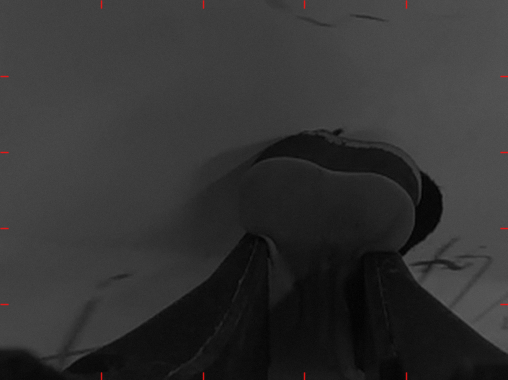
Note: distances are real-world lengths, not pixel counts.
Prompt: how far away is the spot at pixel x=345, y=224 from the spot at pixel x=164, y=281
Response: Around 5.2 centimeters.

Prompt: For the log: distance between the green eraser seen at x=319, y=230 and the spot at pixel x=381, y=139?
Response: Around 2.6 centimeters.

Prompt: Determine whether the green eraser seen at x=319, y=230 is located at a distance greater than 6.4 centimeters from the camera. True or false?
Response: True.

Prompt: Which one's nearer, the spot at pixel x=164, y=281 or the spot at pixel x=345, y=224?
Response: The spot at pixel x=345, y=224.

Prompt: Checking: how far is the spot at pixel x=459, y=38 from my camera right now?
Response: Around 12.3 centimeters.

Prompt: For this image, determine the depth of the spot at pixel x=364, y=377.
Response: Around 13.9 centimeters.

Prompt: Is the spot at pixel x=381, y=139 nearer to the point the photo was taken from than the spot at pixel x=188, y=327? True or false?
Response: False.

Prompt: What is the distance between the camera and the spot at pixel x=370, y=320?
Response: Around 11.3 centimeters.

